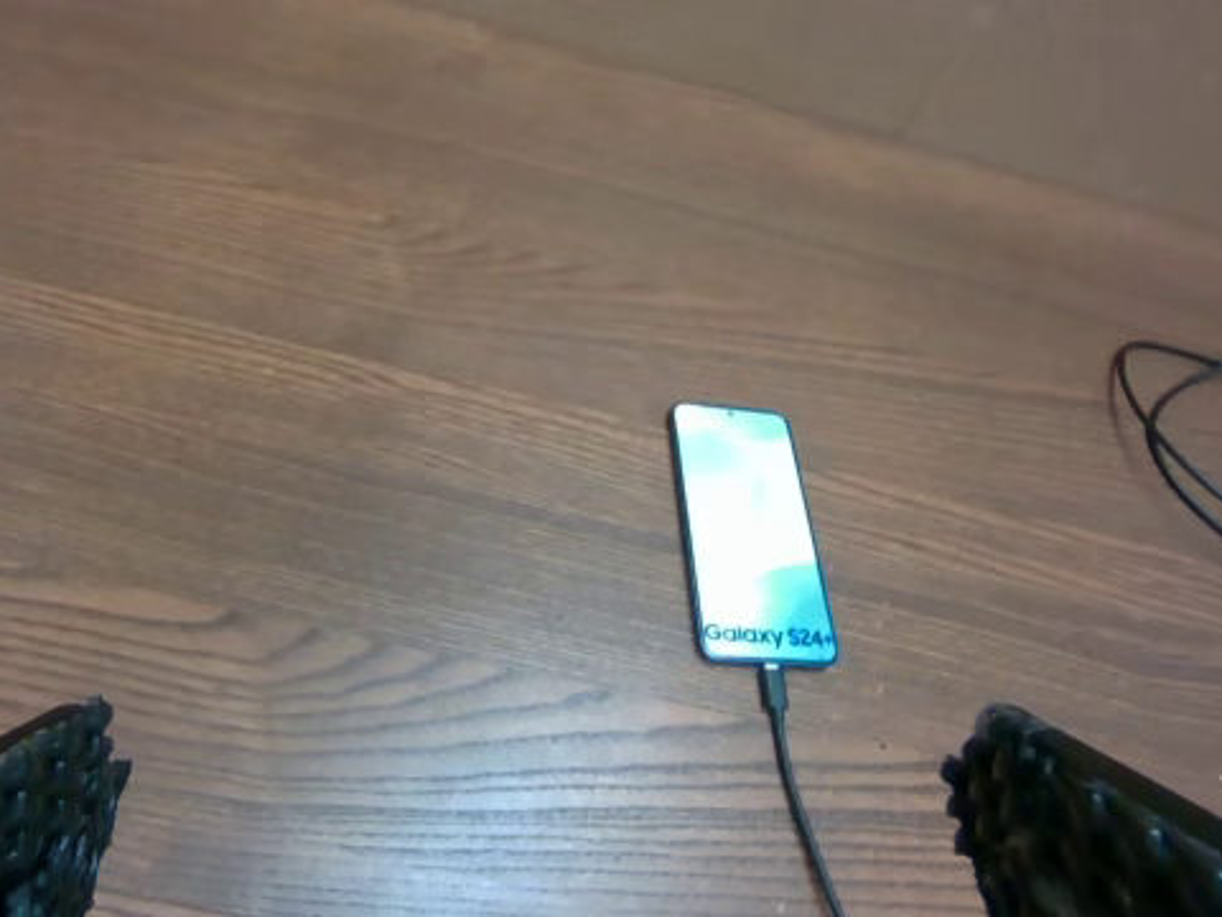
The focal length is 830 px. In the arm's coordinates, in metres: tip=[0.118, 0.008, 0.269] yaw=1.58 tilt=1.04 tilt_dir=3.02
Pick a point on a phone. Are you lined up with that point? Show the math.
Phone: at (765, 620)
Where the gripper would land if it went straight down: below the picture
Offset right in the picture ≈ 0.197 m
Offset up in the picture ≈ 0.139 m
Picture right, in the arm's axes = (cos(yaw), sin(yaw)) = (cos(1.58), sin(1.58)) = (-0.009, 1.000)
Picture up, in the arm's axes = (-sin(yaw), cos(yaw)) = (-1.000, -0.009)
Move = offset right * picture right + offset up * picture up = 0.197 * (-0.009, 1.000) + 0.139 * (-1.000, -0.009) = (-0.141, 0.196) m
New position = tip + move = (0.118, 0.008) + (-0.141, 0.196) = (-0.023, 0.204) m
Distance to move = sqrt((-0.141)^2 + 0.196^2) = 0.241 m
Lined up (within 0.02 m)? 0.241 >= 0.02, so no
